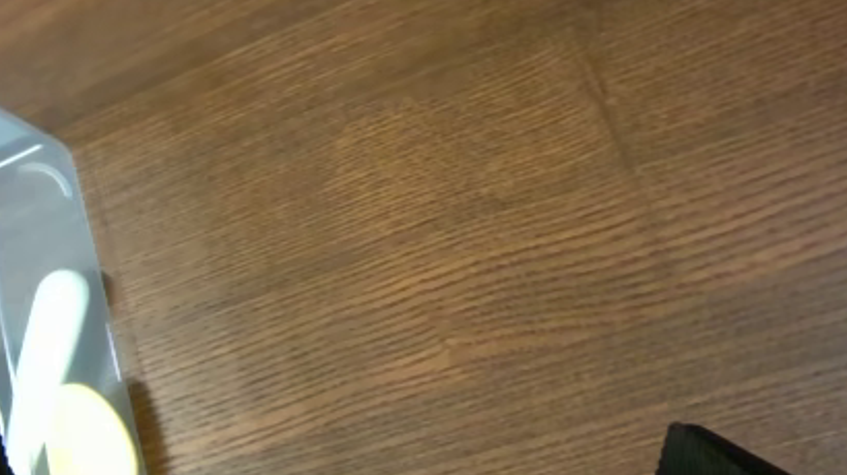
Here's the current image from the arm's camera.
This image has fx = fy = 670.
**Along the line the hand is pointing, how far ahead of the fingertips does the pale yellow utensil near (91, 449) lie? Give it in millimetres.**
About 106mm, forward only.

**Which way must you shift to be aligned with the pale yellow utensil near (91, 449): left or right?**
I'd say left.

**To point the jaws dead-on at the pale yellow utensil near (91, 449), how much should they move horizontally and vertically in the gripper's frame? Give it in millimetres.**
Shift 85mm to the left and 104mm down.

